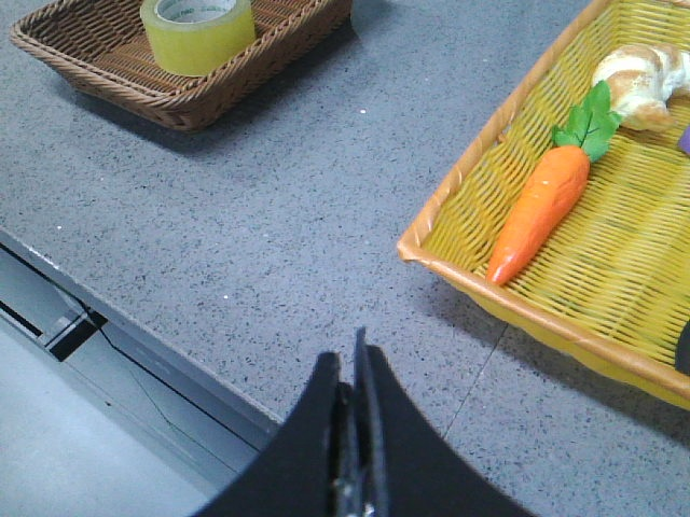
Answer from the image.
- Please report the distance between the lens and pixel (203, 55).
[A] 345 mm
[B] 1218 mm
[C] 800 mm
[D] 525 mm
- D
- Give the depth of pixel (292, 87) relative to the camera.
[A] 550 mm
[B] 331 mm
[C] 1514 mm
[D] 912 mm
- A
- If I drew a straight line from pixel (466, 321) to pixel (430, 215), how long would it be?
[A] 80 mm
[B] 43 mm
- A
